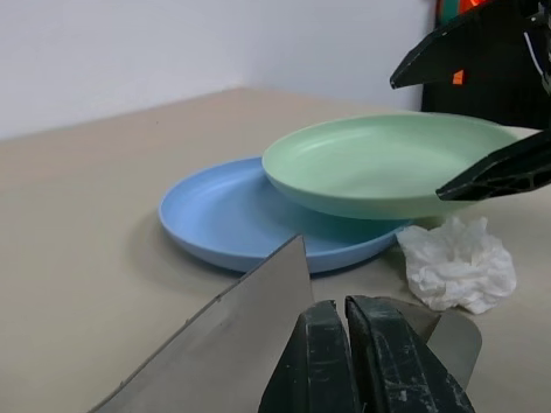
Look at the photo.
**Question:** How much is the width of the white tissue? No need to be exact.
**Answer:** 2 in wide.

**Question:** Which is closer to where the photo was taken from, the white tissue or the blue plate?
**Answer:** The white tissue, it seems.

